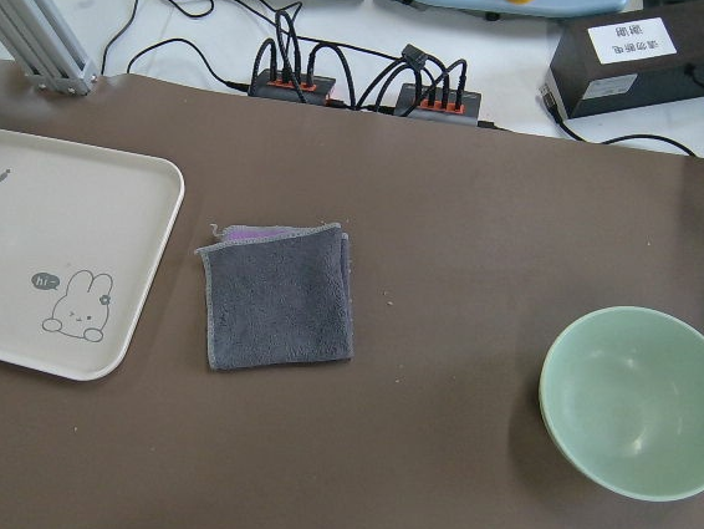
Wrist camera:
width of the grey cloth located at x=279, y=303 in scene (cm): 12
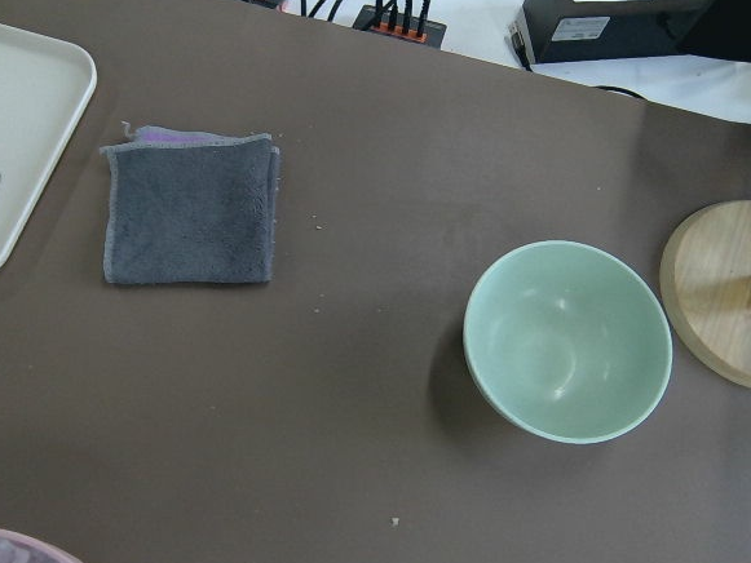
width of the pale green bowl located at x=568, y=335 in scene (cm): 13
